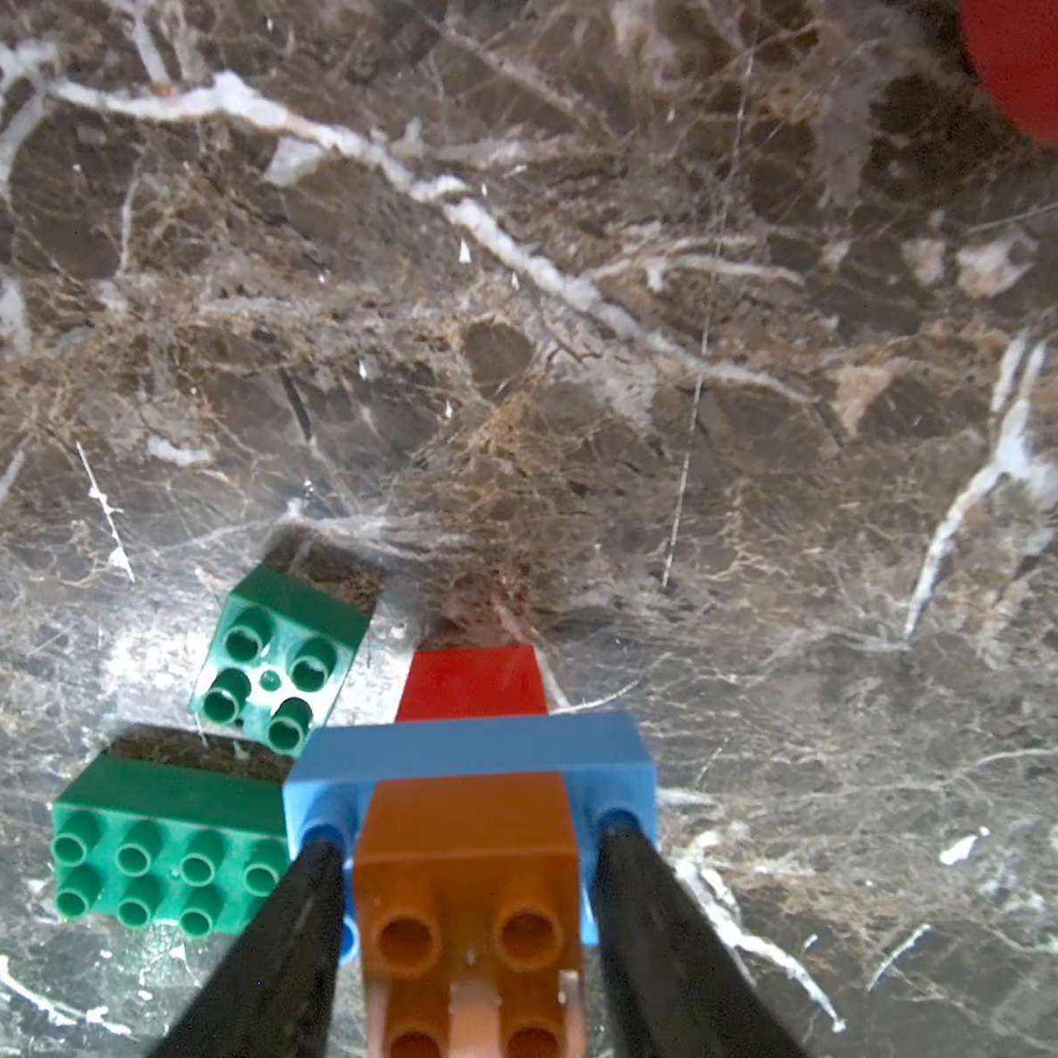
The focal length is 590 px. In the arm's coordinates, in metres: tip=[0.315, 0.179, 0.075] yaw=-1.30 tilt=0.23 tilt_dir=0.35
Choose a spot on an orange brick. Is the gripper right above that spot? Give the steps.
Orange brick: pixel (469, 853)
Spot straight below the gripper: (477, 864)
Offset right in the picture ≈ 0.000 m
Offset up in the picture ≈ 0.009 m
Picture right, in the arm's axes = (cos(yaw), sin(yaw)) = (cos(-1.30), sin(-1.30)) = (0.267, -0.964)
Picture up, in the arm's axes = (-sin(yaw), cos(yaw)) = (0.964, 0.267)
Move = offset right * picture right + offset up * picture up = 0.000 * (0.267, -0.964) + 0.009 * (0.964, 0.267) = (0.009, 0.002) m
New position = tip + move = (0.315, 0.179) + (0.009, 0.002) = (0.324, 0.181) m
Distance to move = sqrt(0.009^2 + 0.002^2) = 0.009 m
Lined up (within 0.02 m)? 0.009 < 0.02, so yes
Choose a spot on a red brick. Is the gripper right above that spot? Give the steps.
Red brick: pixel (472, 682)
Spot straight below the gripper: (477, 864)
Offset right in the picture ≈ -0.002 m
Offset up in the picture ≈ 0.004 m
Picture right, in the arm's axes = (cos(yaw), sin(yaw)) = (cos(-1.30), sin(-1.30)) = (0.267, -0.964)
Picture up, in the arm's axes = (-sin(yaw), cos(yaw)) = (0.964, 0.267)
Move = offset right * picture right + offset up * picture up = -0.002 * (0.267, -0.964) + 0.004 * (0.964, 0.267) = (0.003, 0.003) m
New position = tip + move = (0.315, 0.179) + (0.003, 0.003) = (0.318, 0.182) m
Distance to move = sqrt(0.003^2 + 0.003^2) = 0.004 m
Lined up (within 0.02 m)? 0.004 < 0.02, so yes
